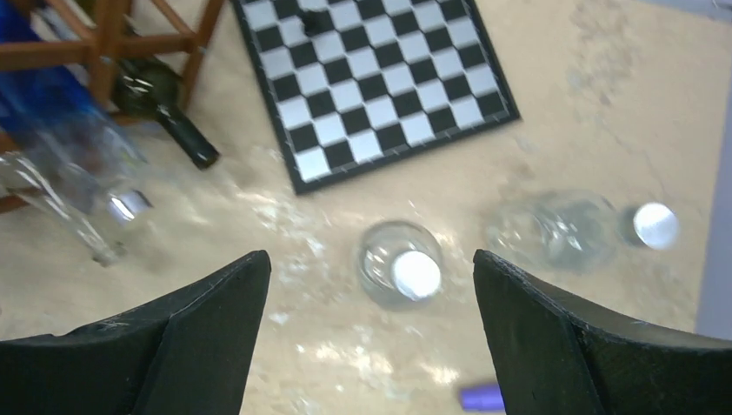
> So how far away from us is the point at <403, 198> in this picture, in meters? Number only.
0.508
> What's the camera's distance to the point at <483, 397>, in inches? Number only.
18.0
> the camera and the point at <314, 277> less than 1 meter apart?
Yes
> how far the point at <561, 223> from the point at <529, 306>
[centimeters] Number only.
29.2
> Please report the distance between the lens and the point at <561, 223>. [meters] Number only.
0.352
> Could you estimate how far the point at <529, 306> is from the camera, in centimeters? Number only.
9.8
